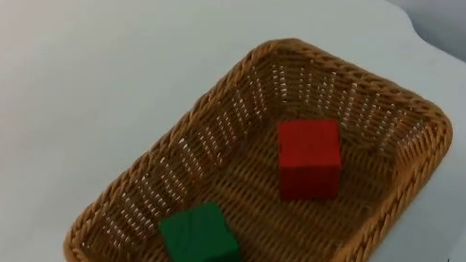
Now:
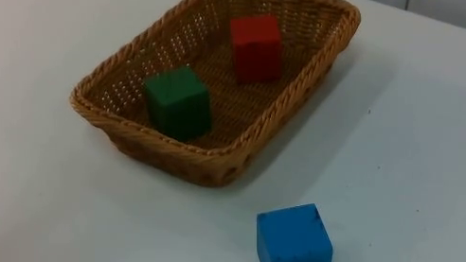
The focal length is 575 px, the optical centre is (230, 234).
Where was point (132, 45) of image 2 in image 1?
[149, 157]
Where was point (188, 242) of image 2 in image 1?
out of view
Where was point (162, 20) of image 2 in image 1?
[190, 115]
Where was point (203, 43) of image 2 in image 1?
[242, 131]
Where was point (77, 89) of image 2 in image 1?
[74, 230]
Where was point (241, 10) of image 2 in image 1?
[294, 86]
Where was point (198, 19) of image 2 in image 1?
[238, 102]
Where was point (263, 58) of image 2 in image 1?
[316, 179]
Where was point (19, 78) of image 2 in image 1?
[16, 155]
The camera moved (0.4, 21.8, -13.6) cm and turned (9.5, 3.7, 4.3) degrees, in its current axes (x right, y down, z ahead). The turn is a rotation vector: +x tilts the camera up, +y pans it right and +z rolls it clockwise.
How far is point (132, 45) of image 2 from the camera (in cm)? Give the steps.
Match in image 1: (149, 157)
Lens distortion: small
Corrected for the turn = (149, 157) rotated by (-9.5, -3.7, -4.3) degrees = (109, 260)
Shift in y = 260 − 45 = 215 px
Pixels from centre = 260 − 234 = 26 px
Depth = (focal length × move down − pixels from centre × move ahead) / shift = (575 × 21.8 − 26 × (-13.6)) / 215 = (12535 − (-353.6)) / 215 = 12888.6 / 215 = 59.9 cm
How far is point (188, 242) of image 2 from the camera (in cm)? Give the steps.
Match in image 1: out of view, so can't triangulate
Estimated depth ≈ 51.0 cm
